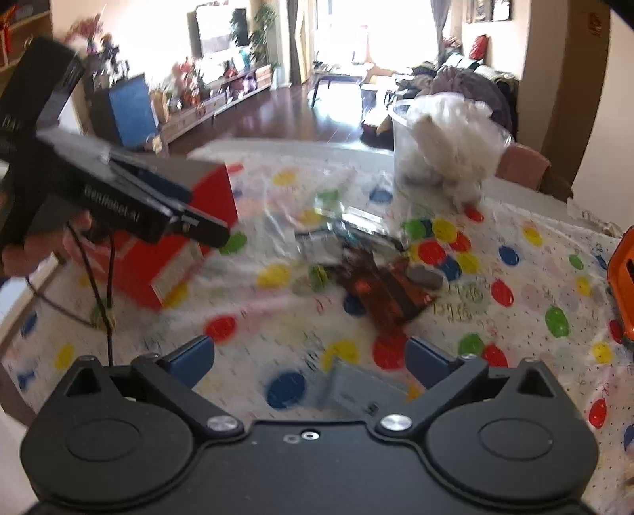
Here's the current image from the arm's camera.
Prompt: What's the distance from my viewpoint to point 345,78 (cm)? Return JSON.
Response: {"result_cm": 286.0}

Prompt: What is the true 3D distance from point 216,272 to point 345,78 (cm)? Return JSON.
Response: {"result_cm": 335.6}

Prompt: Now determine: point 390,172 or point 190,117, which is farther from the camera? Return JSON.
Response: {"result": "point 190,117"}

Prompt: Identify whichever of point 96,372 and point 247,252 lies farther from the camera. Return JSON.
Response: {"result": "point 247,252"}

Prompt: Which one's further back, point 216,272 or point 199,92? Return JSON.
Response: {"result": "point 199,92"}

